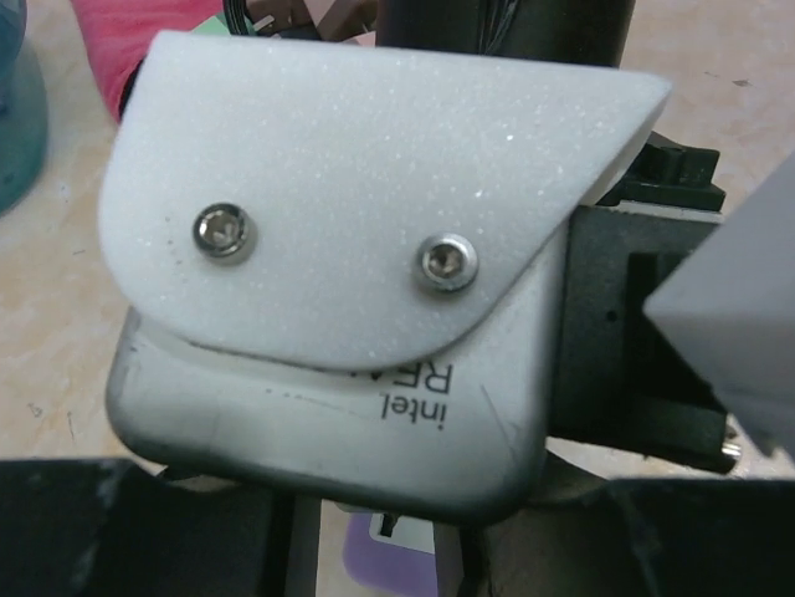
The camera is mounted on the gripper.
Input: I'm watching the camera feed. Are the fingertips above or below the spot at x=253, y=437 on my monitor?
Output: above
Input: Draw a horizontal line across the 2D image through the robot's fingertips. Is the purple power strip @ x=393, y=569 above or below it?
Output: below
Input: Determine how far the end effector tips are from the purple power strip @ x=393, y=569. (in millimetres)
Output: 82 mm
